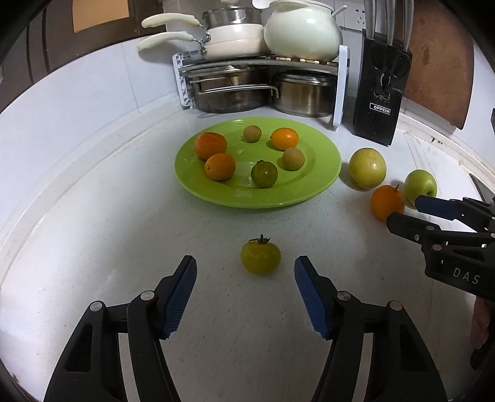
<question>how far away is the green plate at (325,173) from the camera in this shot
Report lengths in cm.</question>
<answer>20.3 centimeters</answer>
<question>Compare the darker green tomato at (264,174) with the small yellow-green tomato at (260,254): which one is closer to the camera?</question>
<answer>The small yellow-green tomato</answer>
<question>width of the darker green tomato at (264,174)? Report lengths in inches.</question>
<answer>1.1 inches</answer>
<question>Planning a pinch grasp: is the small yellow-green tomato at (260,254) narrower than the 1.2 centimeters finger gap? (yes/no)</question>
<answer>No</answer>
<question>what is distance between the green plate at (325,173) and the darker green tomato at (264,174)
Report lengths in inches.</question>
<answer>2.9 inches</answer>
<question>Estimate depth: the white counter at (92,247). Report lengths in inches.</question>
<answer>6.7 inches</answer>
